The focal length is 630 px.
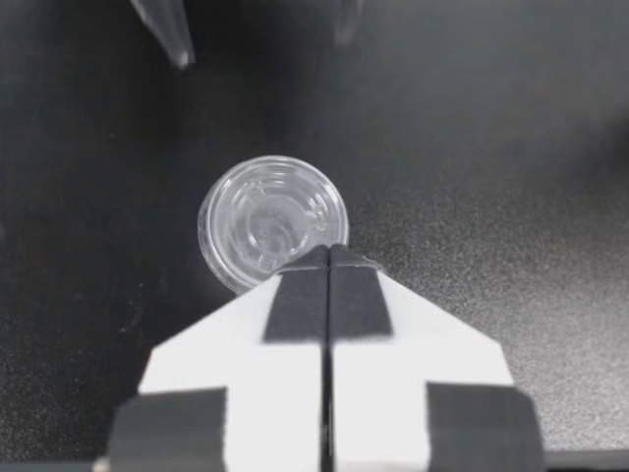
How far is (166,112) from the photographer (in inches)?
8.44

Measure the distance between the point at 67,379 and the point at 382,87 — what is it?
0.485 feet

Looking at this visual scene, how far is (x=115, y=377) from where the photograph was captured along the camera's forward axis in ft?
0.63

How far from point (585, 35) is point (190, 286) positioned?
0.19 meters

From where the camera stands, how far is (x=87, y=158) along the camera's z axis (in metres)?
0.20

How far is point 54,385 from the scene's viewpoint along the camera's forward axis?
0.619ft

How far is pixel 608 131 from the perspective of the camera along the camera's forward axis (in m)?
0.26

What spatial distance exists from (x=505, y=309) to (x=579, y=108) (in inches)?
3.56

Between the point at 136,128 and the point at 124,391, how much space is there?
3.39 inches

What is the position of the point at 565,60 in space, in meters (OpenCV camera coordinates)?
(0.095, -0.071, 0.258)

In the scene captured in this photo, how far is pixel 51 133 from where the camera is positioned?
0.20 m

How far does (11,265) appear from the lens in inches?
7.60

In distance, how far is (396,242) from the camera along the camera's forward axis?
0.735 ft

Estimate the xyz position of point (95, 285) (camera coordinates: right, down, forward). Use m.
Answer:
(-0.075, 0.017, 0.197)

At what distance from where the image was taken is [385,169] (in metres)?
0.23

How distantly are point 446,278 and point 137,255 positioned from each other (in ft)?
0.35

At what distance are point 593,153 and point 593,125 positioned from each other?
0.49 inches

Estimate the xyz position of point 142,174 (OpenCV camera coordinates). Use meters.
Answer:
(-0.063, -0.019, 0.208)
